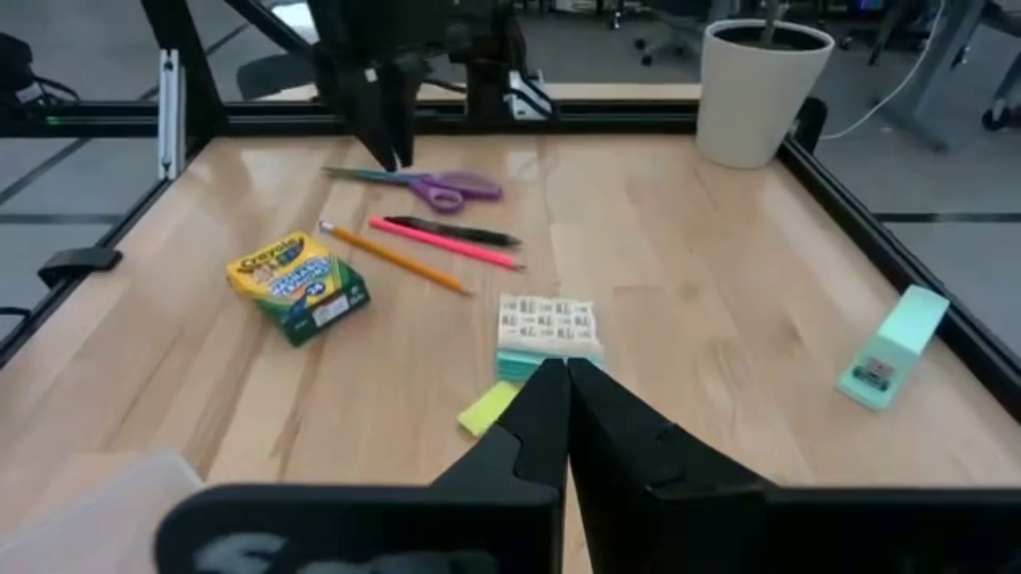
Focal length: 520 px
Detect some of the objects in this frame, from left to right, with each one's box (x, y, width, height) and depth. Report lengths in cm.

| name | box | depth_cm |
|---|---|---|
| translucent plastic container | [0, 454, 203, 120] | 28.0 |
| crayon box | [227, 231, 143, 115] | 40.3 |
| purple scissors | [324, 167, 179, 47] | 54.9 |
| pink pencil | [369, 217, 156, 54] | 47.1 |
| black pen | [383, 217, 137, 30] | 49.5 |
| white plant pot | [696, 19, 138, 150] | 55.1 |
| teal and white eraser | [838, 285, 111, 125] | 33.6 |

